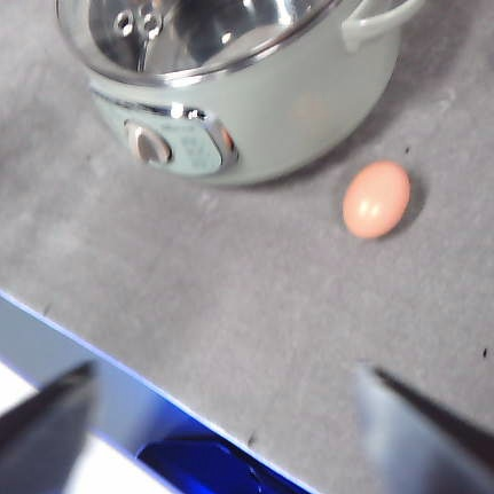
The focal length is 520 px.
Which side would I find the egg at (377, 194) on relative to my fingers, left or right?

From what I can see, right.

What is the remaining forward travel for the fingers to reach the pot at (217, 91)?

The pot at (217, 91) is 22.7cm ahead.

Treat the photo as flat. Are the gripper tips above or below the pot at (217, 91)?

In the photo, the gripper tips are below the pot at (217, 91).

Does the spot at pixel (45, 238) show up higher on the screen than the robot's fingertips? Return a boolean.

True.

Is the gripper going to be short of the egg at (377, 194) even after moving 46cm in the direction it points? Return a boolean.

False

